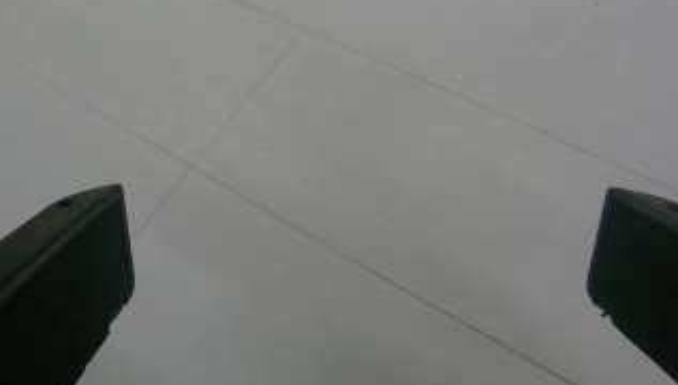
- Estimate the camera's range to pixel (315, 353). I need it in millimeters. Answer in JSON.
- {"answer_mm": 168}
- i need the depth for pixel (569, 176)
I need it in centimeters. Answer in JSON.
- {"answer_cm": 19.8}
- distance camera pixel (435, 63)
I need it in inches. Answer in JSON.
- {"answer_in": 8.8}
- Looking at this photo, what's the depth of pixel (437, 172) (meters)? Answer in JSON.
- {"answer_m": 0.199}
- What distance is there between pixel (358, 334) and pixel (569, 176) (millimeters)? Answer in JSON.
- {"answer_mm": 110}
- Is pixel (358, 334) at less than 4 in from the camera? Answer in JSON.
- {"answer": false}
